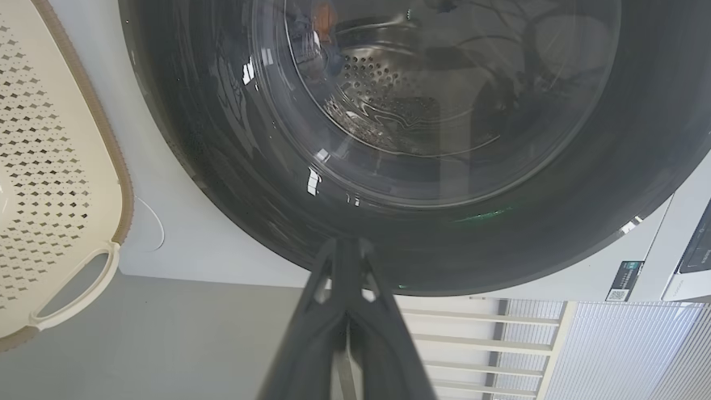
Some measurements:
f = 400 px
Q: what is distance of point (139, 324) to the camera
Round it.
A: Around 61cm.
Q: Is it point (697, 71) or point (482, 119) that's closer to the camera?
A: Point (697, 71) is closer to the camera.
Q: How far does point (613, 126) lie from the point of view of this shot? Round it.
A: It's roughly 29cm from the lens.
